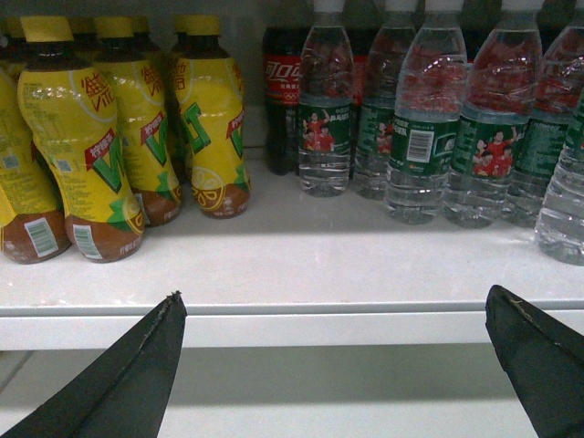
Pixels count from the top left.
Between the spot at (156, 237) and the spot at (455, 408), the one that lies farther from the camera is the spot at (455, 408).
Looking at the spot at (101, 223) and the spot at (193, 193), the one further back is the spot at (193, 193).
The spot at (200, 76) has a depth from the camera of 33.6 cm.
The image puts the spot at (478, 209) at a depth of 38.9 cm.
The spot at (200, 76) and the spot at (205, 115) are 3.5 cm apart.
The estimated depth of the spot at (205, 115) from the camera is 35.1 cm.
